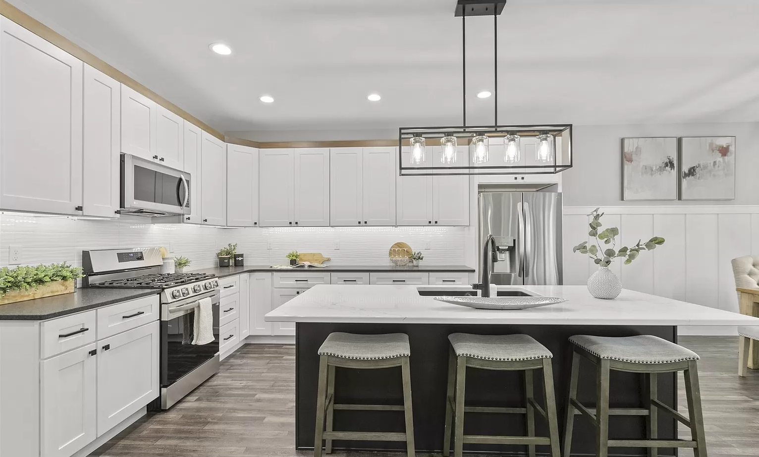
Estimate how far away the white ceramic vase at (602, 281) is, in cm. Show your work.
Opposite edges: (586, 284), (621, 284)
Actual size ~ 21.5 cm
Apparent size = 621 - 586 = 35 px
Focal length ~ 400 px
Depth = focal length * actual size / apparent size = 400 * 21.5 / 35 = 245.7 cm
